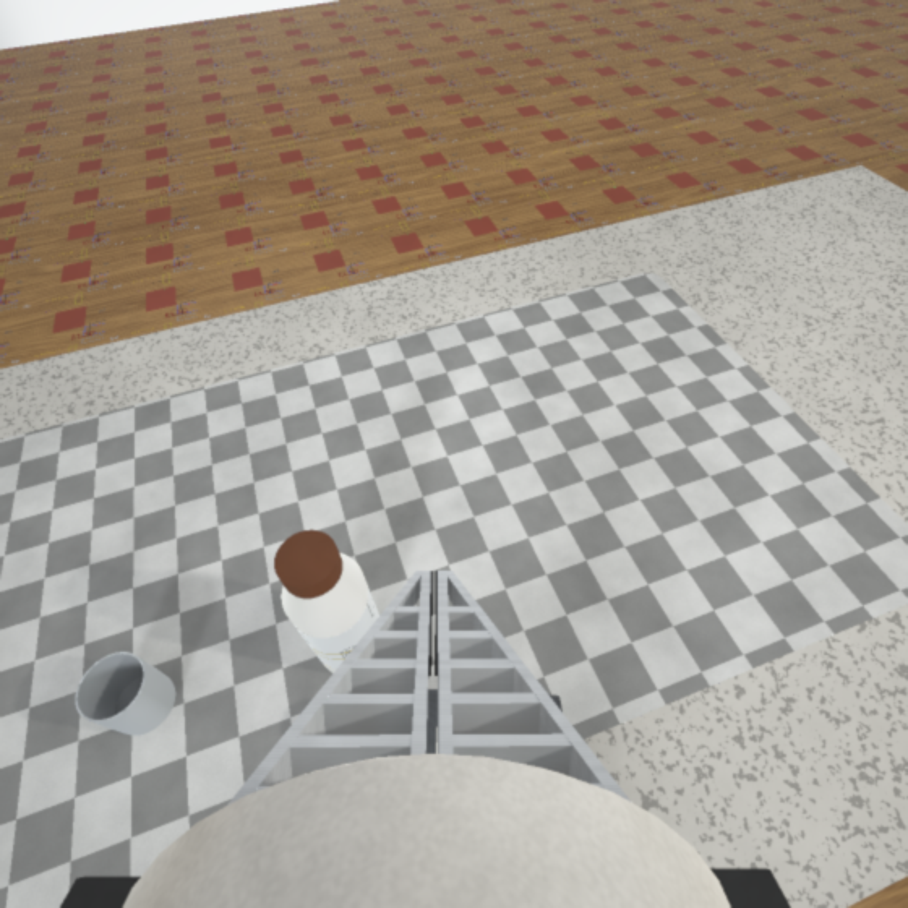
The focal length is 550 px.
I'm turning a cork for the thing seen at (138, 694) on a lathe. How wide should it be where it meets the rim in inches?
1.4
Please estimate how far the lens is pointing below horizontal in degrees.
53
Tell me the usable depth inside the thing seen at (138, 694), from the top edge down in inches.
1.5
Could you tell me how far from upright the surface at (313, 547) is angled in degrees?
90
